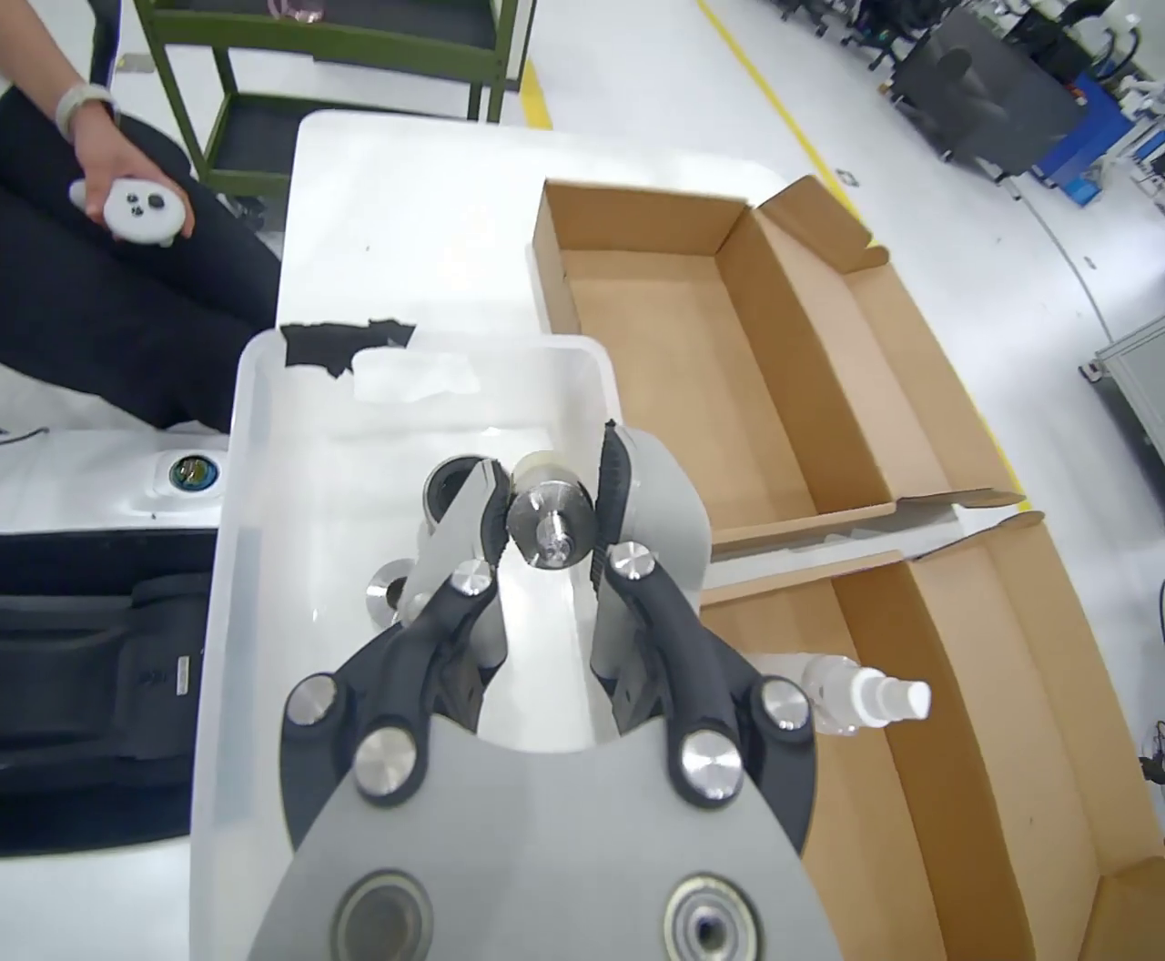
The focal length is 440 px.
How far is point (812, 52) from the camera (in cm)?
261.6
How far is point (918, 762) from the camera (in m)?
0.28
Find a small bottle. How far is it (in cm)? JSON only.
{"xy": [851, 695], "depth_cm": 19.3}
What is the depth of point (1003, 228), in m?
2.18
